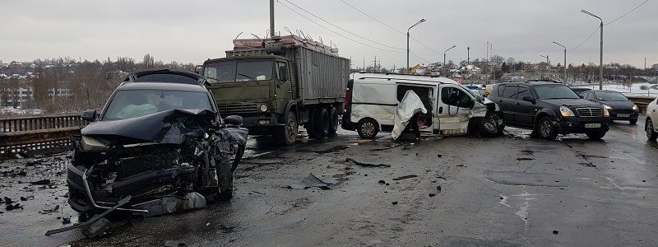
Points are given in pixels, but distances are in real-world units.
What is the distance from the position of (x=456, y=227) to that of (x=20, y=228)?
4.85 meters

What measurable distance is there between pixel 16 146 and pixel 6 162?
969mm

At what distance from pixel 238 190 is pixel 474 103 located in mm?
10259

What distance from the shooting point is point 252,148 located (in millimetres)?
13883

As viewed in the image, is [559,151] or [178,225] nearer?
[178,225]

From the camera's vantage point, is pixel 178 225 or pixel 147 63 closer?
pixel 178 225

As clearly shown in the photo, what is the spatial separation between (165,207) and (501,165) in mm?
6806

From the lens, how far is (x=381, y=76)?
52.6ft

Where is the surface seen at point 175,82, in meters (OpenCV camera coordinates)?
(-2.84, -0.75, 9.20)

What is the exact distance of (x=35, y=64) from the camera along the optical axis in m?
49.4

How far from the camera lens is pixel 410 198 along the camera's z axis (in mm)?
6918

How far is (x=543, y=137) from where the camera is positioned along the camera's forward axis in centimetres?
1503

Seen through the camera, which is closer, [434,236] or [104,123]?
[434,236]

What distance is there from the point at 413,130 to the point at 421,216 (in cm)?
960

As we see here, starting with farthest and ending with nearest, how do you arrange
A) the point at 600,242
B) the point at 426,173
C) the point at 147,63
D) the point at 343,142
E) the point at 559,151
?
the point at 147,63 > the point at 343,142 > the point at 559,151 > the point at 426,173 > the point at 600,242

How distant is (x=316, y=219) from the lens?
227 inches

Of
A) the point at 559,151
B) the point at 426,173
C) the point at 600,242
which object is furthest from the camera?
the point at 559,151

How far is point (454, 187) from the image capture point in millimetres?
7754

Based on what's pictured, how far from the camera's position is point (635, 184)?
7980 mm

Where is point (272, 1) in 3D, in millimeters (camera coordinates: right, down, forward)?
(-2663, -5773, 23516)

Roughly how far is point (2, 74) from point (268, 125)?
39.3 m

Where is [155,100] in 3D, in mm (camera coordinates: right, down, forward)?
(-2677, -348, 7656)

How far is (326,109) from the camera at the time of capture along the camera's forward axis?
17.7 meters
